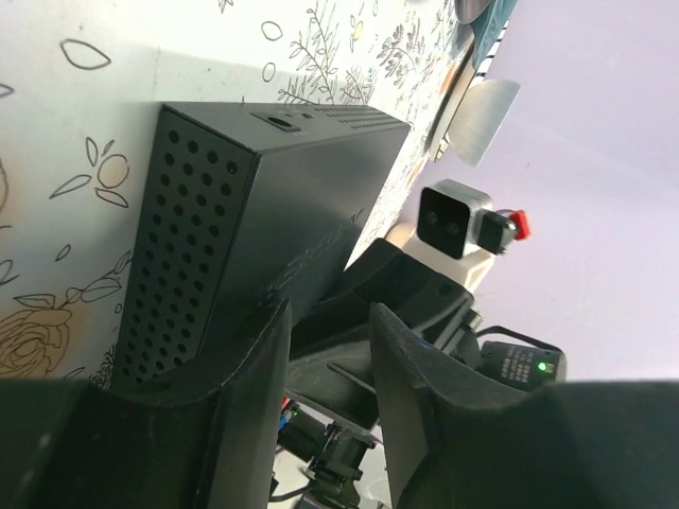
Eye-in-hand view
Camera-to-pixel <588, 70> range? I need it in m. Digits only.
0.609

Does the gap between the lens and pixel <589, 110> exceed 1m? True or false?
false

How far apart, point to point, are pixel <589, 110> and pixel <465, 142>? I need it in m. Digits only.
0.243

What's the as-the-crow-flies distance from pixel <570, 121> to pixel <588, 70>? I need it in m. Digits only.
0.073

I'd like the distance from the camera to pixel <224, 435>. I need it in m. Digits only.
0.061

